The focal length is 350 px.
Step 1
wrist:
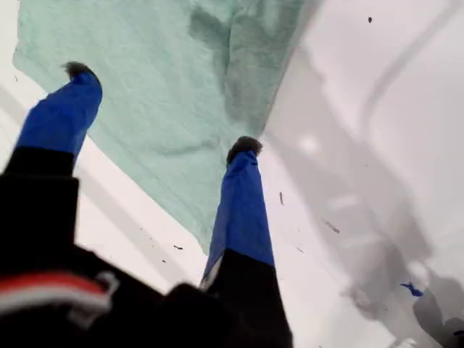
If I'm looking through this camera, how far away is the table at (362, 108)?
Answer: It's roughly 21.1 cm from the lens.
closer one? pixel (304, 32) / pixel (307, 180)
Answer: Pretty sure it's pixel (304, 32).
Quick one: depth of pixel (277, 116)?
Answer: I'd say 23.3 cm.
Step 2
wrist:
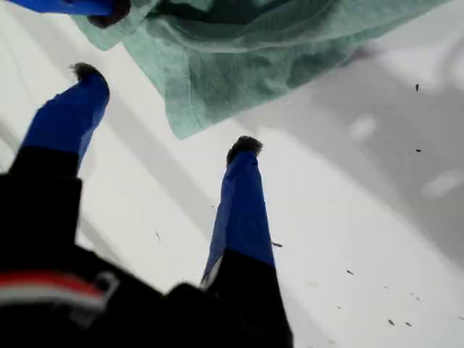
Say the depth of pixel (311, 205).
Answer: I'd estimate 18.0 cm.
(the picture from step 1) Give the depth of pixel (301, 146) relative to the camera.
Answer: It's roughly 23.7 cm from the lens.
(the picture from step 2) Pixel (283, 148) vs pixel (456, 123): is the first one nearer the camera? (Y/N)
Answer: N
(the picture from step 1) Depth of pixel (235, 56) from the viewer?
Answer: Around 22.2 cm.
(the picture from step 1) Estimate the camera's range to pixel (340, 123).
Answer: Around 22.0 cm.
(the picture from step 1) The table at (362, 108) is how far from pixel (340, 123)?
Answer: Around 1.5 cm.
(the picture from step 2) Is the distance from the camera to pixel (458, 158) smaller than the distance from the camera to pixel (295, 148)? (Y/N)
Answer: Y
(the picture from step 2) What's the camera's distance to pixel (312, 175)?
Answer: The camera is 16.9 cm from pixel (312, 175).
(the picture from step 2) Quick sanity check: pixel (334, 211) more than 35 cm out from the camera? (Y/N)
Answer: N
